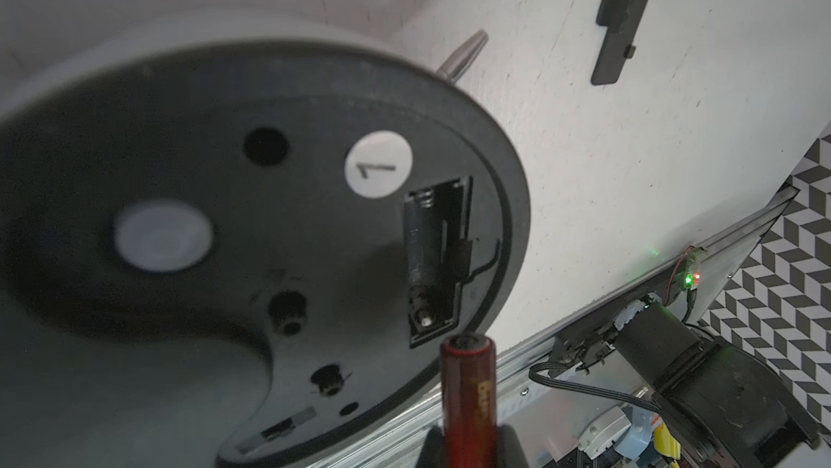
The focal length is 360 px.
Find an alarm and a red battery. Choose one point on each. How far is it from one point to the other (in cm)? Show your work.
Alarm: at (182, 246), depth ≈ 5.6 cm
Red battery: at (465, 406), depth ≈ 8.0 cm
Difference across the image ≈ 5.7 cm
Depth difference = 8.0 - 5.6 = 2.4 cm
Distance = √(difference across the image² + depth difference²) = √(5.7² + 2.4²) = 6.2 cm
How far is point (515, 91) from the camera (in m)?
0.149
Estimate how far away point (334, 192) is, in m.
0.065
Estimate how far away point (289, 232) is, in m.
0.064
